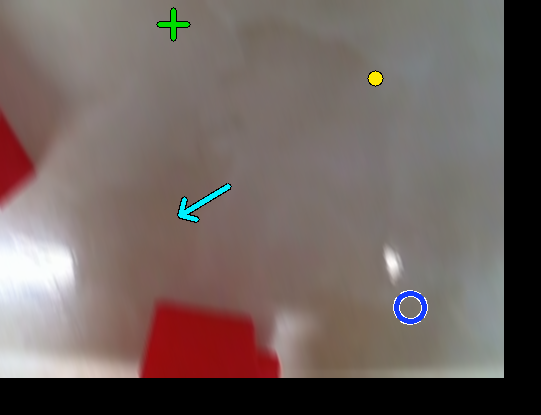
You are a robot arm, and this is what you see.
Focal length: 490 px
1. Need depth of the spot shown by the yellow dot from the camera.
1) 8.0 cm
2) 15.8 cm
1
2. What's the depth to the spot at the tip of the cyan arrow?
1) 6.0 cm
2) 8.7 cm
2
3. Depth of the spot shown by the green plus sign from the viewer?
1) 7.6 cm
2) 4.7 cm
1
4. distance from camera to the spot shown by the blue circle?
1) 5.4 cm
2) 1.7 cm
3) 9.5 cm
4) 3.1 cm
3
